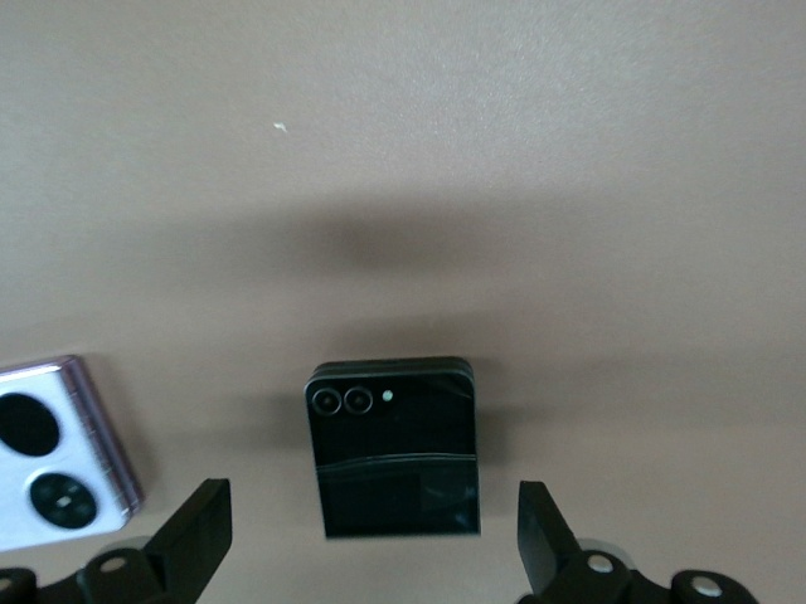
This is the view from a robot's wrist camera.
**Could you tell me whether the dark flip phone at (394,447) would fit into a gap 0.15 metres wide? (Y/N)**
Y

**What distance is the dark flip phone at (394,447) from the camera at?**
0.207 metres

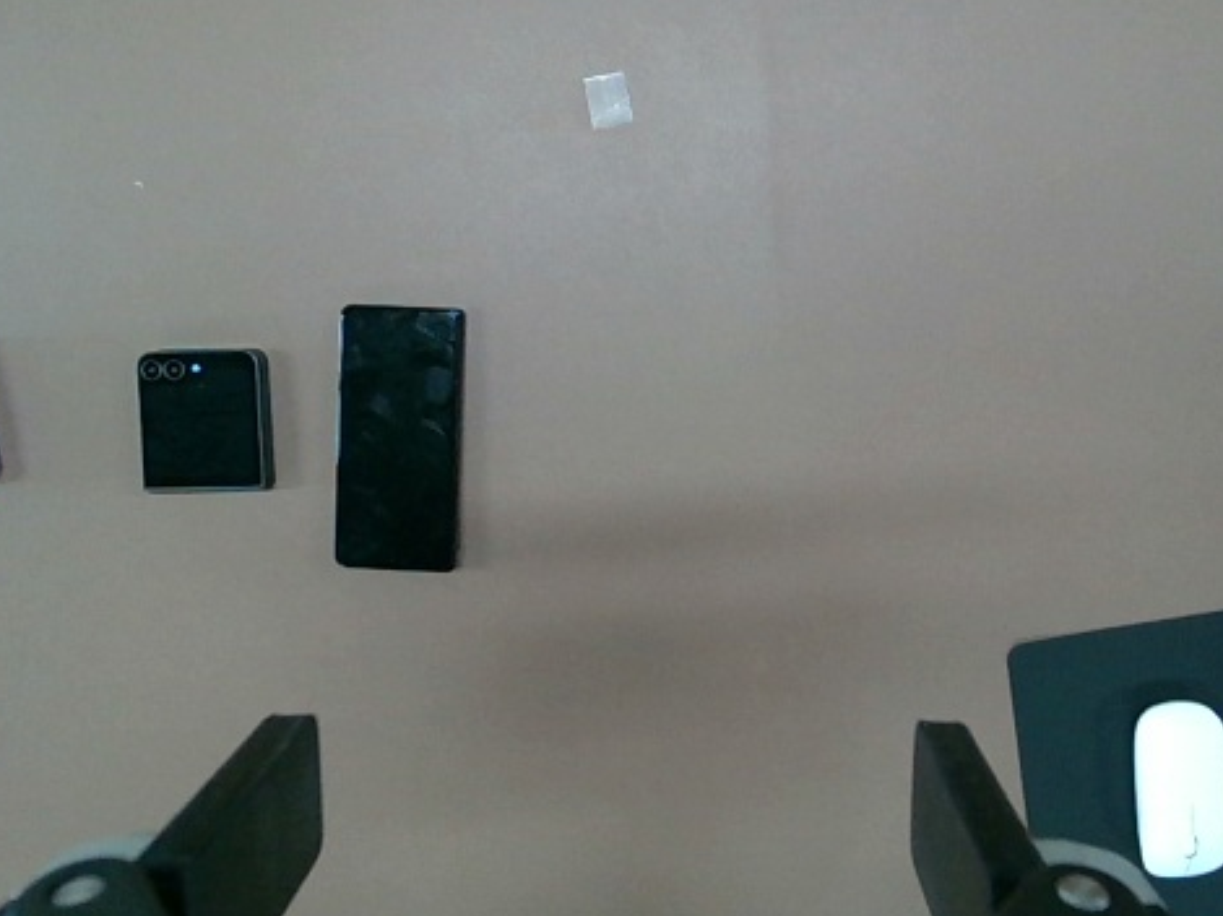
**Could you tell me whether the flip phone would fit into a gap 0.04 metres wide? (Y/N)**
N

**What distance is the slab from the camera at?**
0.597 metres

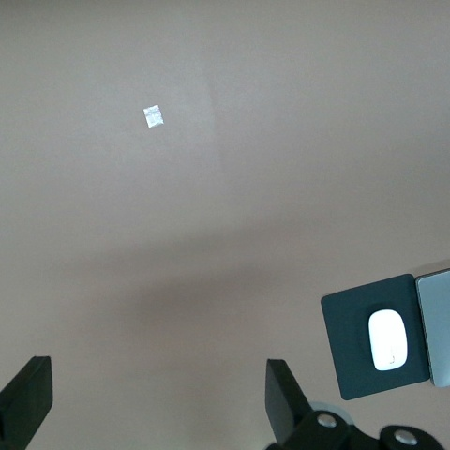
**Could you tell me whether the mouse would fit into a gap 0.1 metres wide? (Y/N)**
Y

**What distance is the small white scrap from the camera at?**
0.566 metres

